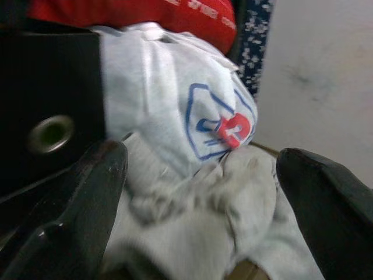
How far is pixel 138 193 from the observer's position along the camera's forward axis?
202mm

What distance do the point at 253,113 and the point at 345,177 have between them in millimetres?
340

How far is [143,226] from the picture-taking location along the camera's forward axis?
0.562 feet

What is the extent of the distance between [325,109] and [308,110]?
59 millimetres

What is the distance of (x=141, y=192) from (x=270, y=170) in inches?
6.66

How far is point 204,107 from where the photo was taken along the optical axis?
11.64 inches

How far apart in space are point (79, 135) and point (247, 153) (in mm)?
219

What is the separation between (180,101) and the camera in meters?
0.28

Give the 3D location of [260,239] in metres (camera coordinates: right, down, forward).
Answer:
(0.060, 0.083, 0.198)

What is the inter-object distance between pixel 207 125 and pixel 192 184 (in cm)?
10.4

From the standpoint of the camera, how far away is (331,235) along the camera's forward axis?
2.70 inches

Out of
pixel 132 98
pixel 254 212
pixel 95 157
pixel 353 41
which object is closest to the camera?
pixel 95 157

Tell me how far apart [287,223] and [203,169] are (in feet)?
0.34

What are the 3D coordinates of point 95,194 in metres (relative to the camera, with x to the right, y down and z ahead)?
(-0.027, 0.016, 0.069)

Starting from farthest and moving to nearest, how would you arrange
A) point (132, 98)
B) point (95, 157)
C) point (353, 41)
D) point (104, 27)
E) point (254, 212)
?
point (353, 41) > point (104, 27) > point (132, 98) > point (254, 212) > point (95, 157)

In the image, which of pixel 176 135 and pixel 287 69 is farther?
pixel 287 69

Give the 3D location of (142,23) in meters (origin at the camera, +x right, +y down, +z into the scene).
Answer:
(-0.065, -0.164, 0.334)

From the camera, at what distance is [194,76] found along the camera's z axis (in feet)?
0.98

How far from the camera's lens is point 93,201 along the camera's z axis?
67mm

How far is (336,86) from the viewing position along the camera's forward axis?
873 millimetres

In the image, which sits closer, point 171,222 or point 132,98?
point 171,222

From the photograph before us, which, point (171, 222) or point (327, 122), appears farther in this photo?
point (327, 122)

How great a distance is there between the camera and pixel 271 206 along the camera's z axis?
0.23 m
